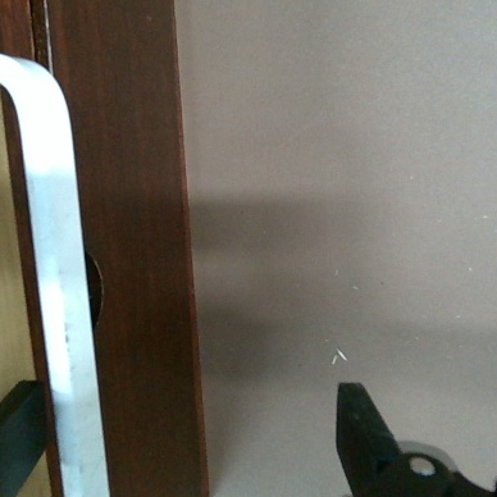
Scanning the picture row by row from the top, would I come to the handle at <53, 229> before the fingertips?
Yes.
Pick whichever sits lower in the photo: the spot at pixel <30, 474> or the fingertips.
The spot at pixel <30, 474>.
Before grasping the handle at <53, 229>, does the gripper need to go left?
Yes.
